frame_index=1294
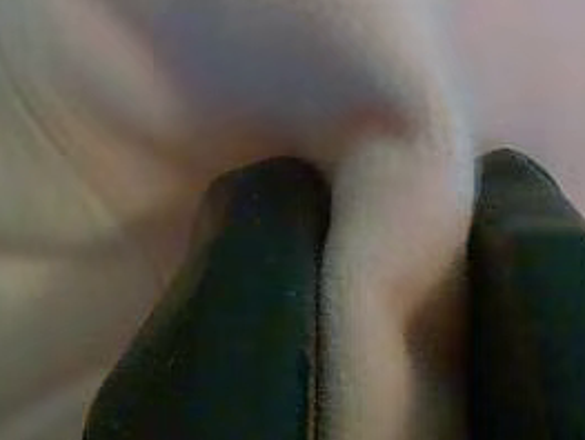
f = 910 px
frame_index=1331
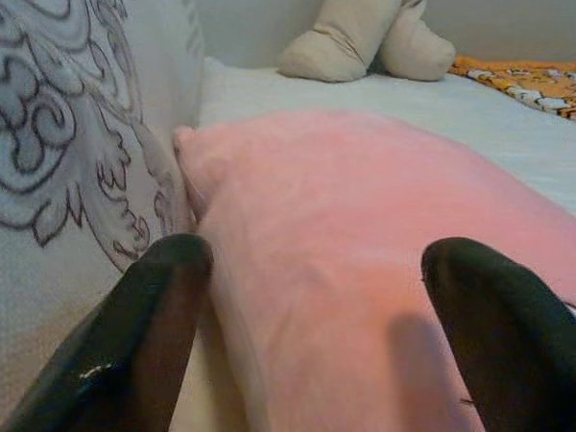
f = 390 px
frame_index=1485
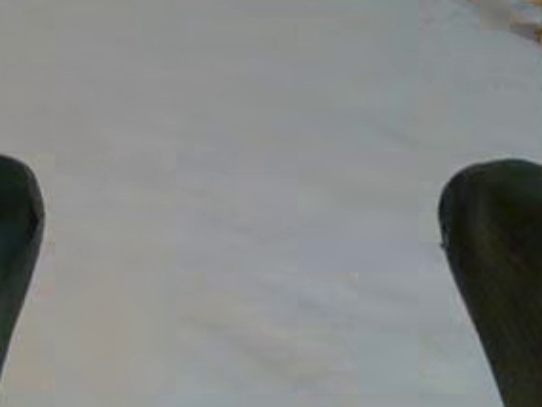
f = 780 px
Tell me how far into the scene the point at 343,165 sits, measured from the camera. 59.3 centimetres
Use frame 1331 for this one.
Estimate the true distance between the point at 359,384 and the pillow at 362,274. 4.4 centimetres
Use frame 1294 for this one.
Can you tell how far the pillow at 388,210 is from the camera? 8.0 centimetres
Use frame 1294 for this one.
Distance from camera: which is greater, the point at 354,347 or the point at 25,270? the point at 25,270
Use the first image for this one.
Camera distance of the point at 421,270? 7.7 centimetres
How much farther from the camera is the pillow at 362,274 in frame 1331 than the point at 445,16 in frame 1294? 6.0 centimetres
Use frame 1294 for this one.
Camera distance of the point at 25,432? 10.2 centimetres
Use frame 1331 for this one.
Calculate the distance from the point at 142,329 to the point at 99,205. 9.8 centimetres
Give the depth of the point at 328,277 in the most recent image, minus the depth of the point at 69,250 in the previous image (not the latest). 34.4 centimetres
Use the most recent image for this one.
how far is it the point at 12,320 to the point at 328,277 37.9 centimetres
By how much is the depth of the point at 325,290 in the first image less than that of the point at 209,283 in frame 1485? 36.7 centimetres
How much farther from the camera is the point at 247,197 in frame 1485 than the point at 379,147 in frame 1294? 44.9 centimetres
